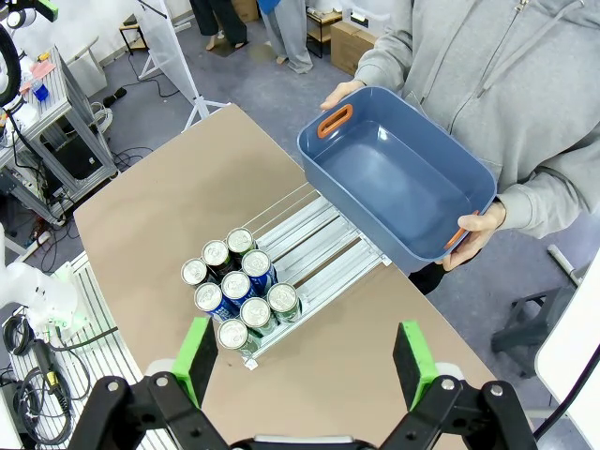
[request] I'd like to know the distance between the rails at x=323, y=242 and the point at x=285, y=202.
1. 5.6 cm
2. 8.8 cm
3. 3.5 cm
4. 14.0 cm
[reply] 4
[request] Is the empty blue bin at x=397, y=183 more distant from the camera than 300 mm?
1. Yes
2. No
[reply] 1
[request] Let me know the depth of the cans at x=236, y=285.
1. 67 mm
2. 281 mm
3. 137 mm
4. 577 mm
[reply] 4
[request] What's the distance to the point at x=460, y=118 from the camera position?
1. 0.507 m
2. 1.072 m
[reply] 1
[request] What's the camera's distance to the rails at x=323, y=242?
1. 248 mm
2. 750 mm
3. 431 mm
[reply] 2
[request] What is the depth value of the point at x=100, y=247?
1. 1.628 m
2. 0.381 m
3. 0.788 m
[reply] 3
